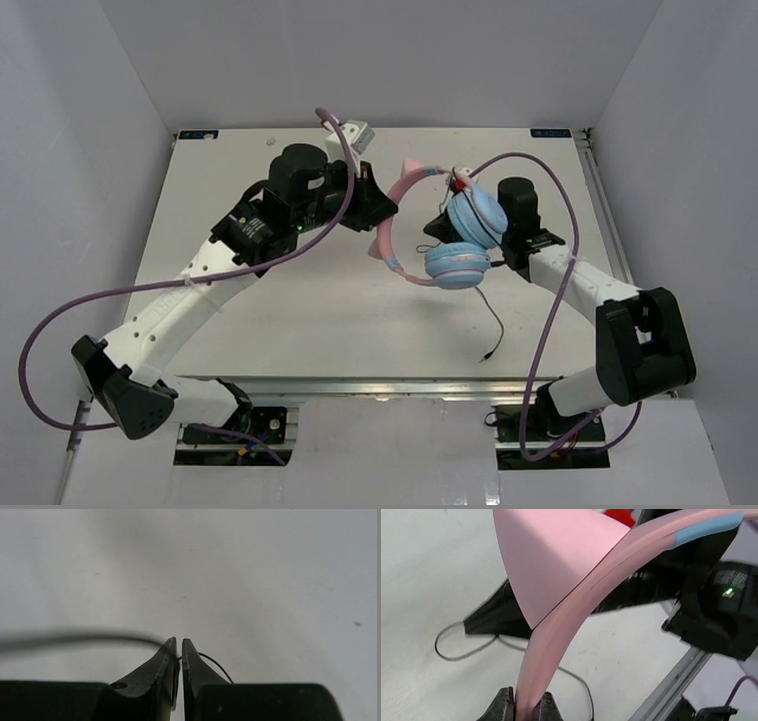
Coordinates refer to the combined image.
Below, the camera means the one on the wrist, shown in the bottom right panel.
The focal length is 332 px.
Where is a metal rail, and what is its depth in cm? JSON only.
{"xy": [665, 699], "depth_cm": 63.3}
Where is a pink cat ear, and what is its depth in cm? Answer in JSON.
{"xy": [547, 549], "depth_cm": 10.9}
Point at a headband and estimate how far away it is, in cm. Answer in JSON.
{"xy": [555, 624], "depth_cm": 11.2}
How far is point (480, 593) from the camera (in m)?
0.526
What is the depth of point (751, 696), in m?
0.738
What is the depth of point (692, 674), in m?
0.685
